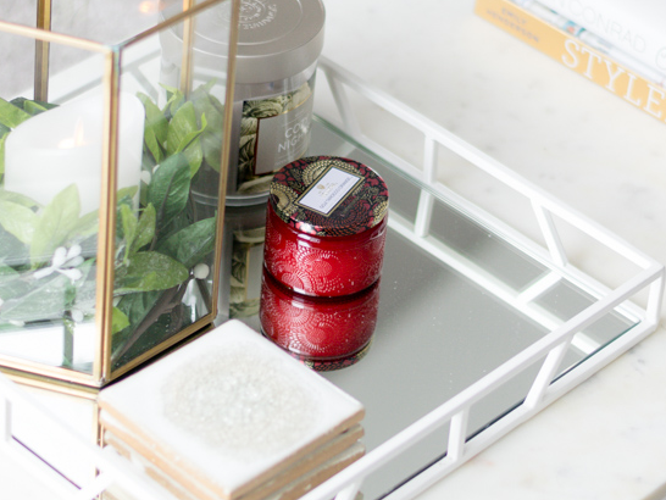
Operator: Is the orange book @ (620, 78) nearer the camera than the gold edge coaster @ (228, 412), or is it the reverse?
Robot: The gold edge coaster
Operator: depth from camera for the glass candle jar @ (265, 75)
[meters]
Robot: 1.258 meters
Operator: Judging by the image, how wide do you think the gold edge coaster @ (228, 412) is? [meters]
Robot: 0.092 meters
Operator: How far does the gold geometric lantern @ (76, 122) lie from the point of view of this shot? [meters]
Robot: 1.120 meters
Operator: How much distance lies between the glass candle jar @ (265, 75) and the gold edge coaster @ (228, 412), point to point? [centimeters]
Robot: 22.4 centimeters
